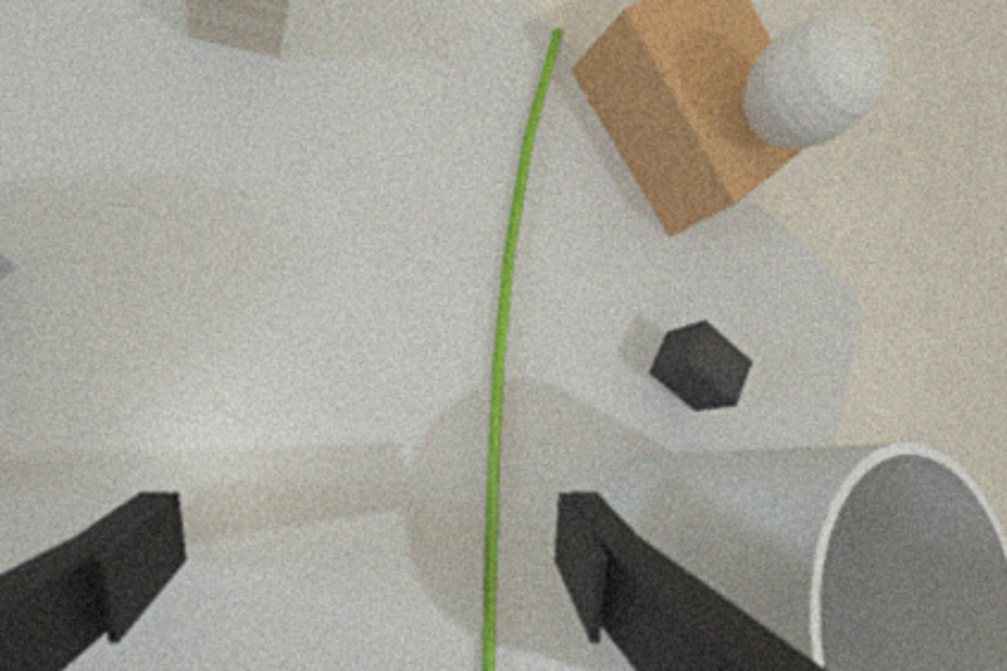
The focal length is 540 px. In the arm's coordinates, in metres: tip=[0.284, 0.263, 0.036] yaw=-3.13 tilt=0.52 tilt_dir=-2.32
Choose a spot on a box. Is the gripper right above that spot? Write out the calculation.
Box: at (684, 96)
Spot straight below the gripper: (347, 518)
Gap right in the image ≈ 0.118 m
Gap up in the image ≈ 0.156 m
Image right, in the arm's axes = (cos(yaw), sin(yaw)) = (cos(-3.13), sin(-3.13)) = (-1.000, -0.012)
Image up, in the arm's axes = (-sin(yaw), cos(yaw)) = (0.012, -1.000)
Move = gap right × image right + gap up × image up = 0.118 × (-1.000, -0.012) + 0.156 × (0.012, -1.000) = (-0.116, -0.157) m
New position = tip + move = (0.284, 0.263) + (-0.116, -0.157) = (0.168, 0.106) m
Distance to move = √((-0.116)² + (-0.157)²) = 0.195 m
Lined up (within 0.02 m)? 0.195 ≥ 0.02, so no
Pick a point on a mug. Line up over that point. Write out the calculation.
Mug: at (884, 574)
Spot straight below the gripper: (347, 518)
Gap right in the image ≈ 0.171 m
Gap up in the image ≈ -0.019 m
Image right, in the arm's axes = (cos(yaw), sin(yaw)) = (cos(-3.13), sin(-3.13)) = (-1.000, -0.012)
Image up, in the arm's axes = (-sin(yaw), cos(yaw)) = (0.012, -1.000)
Move = gap right × image right + gap up × image up = 0.171 × (-1.000, -0.012) + (-0.019) × (0.012, -1.000) = (-0.171, 0.017) m
New position = tip + move = (0.284, 0.263) + (-0.171, 0.017) = (0.113, 0.280) m
Distance to move = √((-0.171)² + 0.017²) = 0.172 m
Already lined up (within 0.02 m)? 0.172 ≥ 0.02, so no
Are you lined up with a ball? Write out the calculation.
Ball: at (815, 82)
Spot straight below the gripper: (347, 518)
Gap right in the image ≈ 0.142 m
Gap up in the image ≈ 0.145 m
Image right, in the arm's axes = (cos(yaw), sin(yaw)) = (cos(-3.13), sin(-3.13)) = (-1.000, -0.012)
Image up, in the arm's axes = (-sin(yaw), cos(yaw)) = (0.012, -1.000)
Move = gap right × image right + gap up × image up = 0.142 × (-1.000, -0.012) + 0.145 × (0.012, -1.000) = (-0.140, -0.147) m
New position = tip + move = (0.284, 0.263) + (-0.140, -0.147) = (0.144, 0.116) m
Distance to move = √((-0.140)² + (-0.147)²) = 0.203 m
Lined up (within 0.02 m)? 0.203 ≥ 0.02, so no
